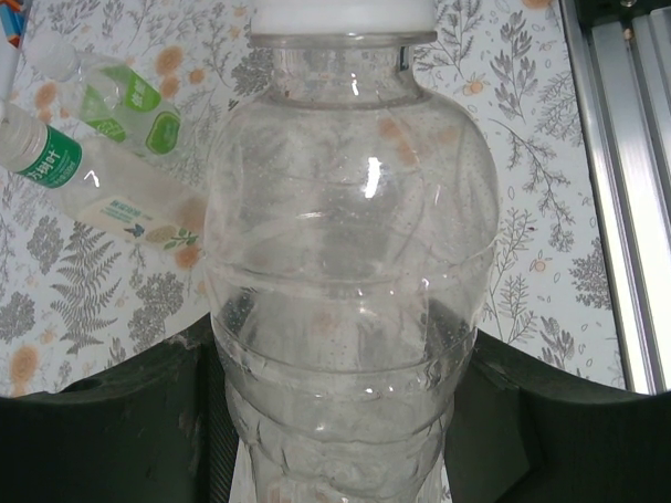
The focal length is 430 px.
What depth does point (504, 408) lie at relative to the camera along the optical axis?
0.08 meters

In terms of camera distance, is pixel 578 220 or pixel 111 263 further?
pixel 111 263

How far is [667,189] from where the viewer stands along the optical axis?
0.32 meters

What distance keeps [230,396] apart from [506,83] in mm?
376

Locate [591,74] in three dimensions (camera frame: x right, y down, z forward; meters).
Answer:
(0.214, -0.148, 0.358)

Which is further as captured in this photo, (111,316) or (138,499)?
(111,316)

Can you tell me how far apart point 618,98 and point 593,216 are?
0.335ft

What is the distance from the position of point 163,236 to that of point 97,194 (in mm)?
82

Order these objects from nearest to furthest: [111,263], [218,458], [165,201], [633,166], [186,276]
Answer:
[218,458] → [633,166] → [165,201] → [186,276] → [111,263]

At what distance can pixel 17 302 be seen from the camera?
50.0 centimetres

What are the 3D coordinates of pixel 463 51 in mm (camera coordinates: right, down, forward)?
(119, -186, 401)

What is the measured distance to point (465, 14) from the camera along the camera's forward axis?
410 millimetres

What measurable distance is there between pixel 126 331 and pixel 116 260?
0.08 m

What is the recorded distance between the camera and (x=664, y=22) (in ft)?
1.15

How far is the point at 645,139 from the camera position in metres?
0.33

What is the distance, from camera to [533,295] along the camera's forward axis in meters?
0.33

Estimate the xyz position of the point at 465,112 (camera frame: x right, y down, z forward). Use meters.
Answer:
(0.116, -0.123, 0.382)

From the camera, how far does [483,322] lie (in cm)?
33.5

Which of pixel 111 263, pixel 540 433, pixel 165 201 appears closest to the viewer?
pixel 540 433

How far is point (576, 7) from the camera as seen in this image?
14.67 inches

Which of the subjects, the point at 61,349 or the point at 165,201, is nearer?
the point at 165,201

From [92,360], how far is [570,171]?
0.48 metres
